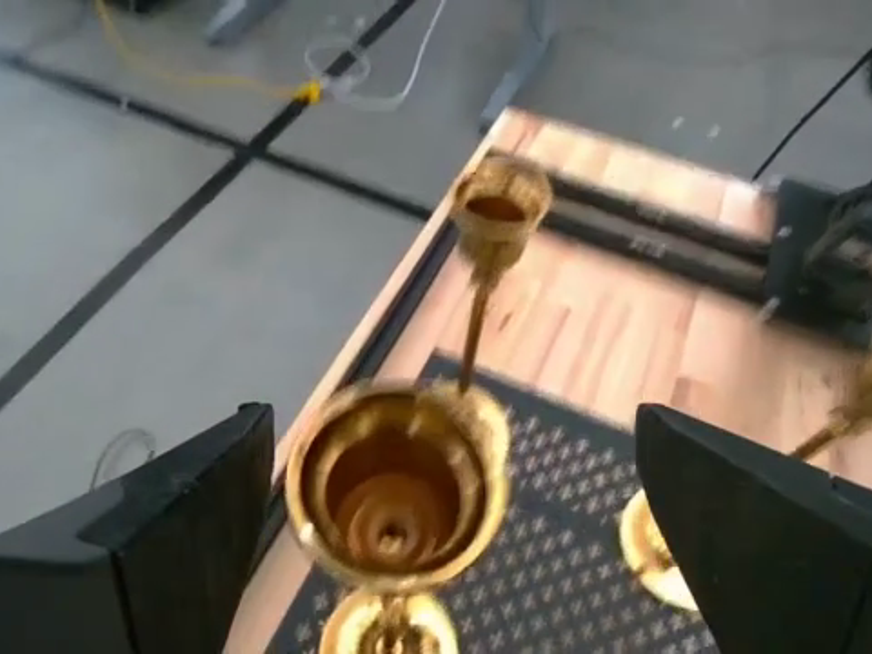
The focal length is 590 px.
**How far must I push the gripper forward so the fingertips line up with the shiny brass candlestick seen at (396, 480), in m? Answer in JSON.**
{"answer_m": 0.082}

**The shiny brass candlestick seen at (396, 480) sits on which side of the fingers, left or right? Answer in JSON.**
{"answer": "left"}

